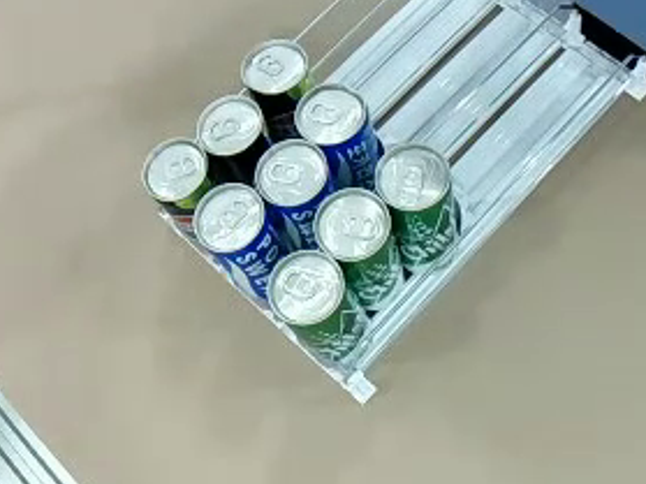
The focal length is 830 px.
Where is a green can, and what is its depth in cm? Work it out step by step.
Position in the image: (353, 225)
Edges: (339, 263), (390, 227)
Apparent size = √((390 − 339)² + (263 − 227)²) = 62 px
Physical size ≈ 4.2 cm
Distance from the camera = focal length × physical size / apparent size = 830 × 4.2 / 62 = 56.2 cm
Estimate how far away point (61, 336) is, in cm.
69.3
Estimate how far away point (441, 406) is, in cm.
65.2
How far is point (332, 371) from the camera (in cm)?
65.0
